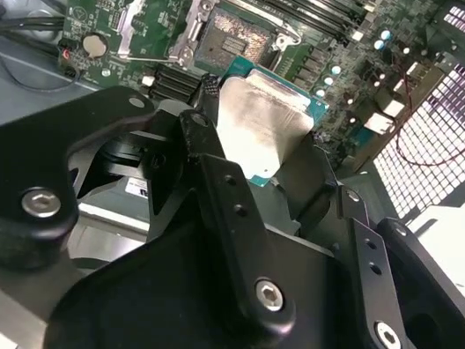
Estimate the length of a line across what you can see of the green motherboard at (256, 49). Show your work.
Actual span ≈ 31.6 cm
Opposite edges: (68, 49), (425, 49)
Span in pixels = 425 − 68 = 357 px
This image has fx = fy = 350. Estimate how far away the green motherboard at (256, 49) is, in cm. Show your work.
Distance = focal length × actual span / span in pixels = 350 × 31.6 / 357 = 31.0 cm
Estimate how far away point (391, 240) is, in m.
0.108
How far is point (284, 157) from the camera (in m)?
0.151
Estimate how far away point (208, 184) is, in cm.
8.1
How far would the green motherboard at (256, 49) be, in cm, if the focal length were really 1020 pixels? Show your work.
Distance = focal length × actual span / span in pixels = 1020 × 31.6 / 357 = 90.3 cm
